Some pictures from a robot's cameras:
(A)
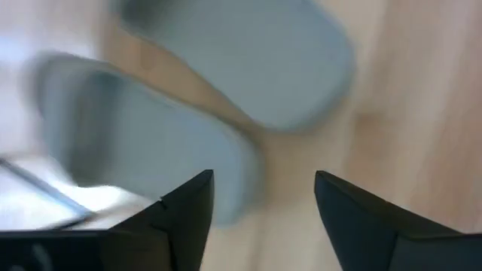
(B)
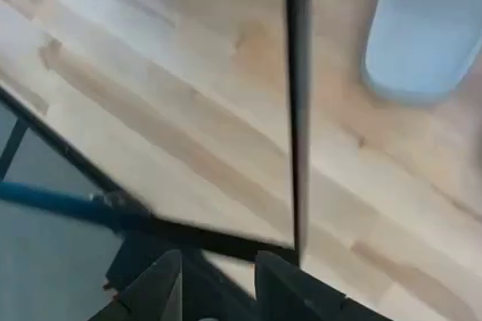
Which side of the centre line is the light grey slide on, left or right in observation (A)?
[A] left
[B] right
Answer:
[A]
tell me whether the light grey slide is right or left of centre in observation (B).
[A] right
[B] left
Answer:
[A]
